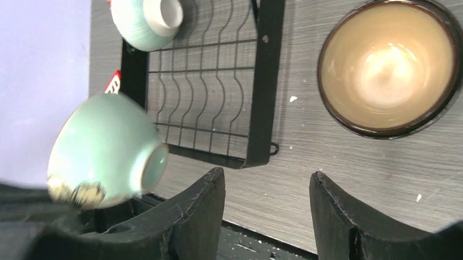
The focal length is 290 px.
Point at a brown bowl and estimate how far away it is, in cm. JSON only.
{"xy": [393, 63], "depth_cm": 27.9}
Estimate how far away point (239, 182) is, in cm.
43.1
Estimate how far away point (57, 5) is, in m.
0.687
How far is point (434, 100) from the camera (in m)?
0.225
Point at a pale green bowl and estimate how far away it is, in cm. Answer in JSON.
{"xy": [109, 154], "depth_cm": 24.9}
